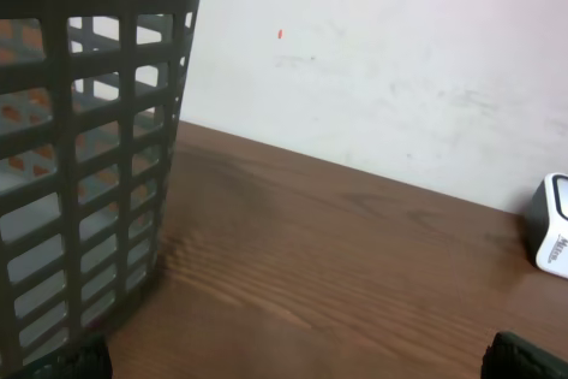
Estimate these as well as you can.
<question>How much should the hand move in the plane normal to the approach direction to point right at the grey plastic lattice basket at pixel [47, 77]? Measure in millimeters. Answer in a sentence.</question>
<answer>Move the gripper 87 mm to the left and 56 mm up.</answer>
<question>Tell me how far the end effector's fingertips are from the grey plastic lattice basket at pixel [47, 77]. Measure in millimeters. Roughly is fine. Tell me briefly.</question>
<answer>126 mm, roughly.</answer>
